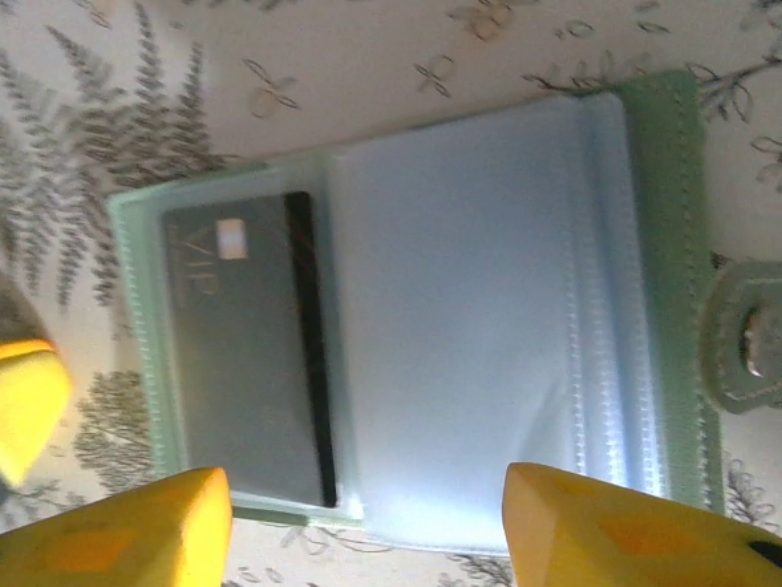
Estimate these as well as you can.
Operator: How far in front of the tool tip does the fern-printed table cover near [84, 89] sit along the gripper's pointing direction, ignoring sideways offset?
A) 5 in
B) 3 in
Robot: A) 5 in
Operator: Check: the fern-printed table cover lies to the left of the end effector?
A) Yes
B) No
Robot: A) Yes
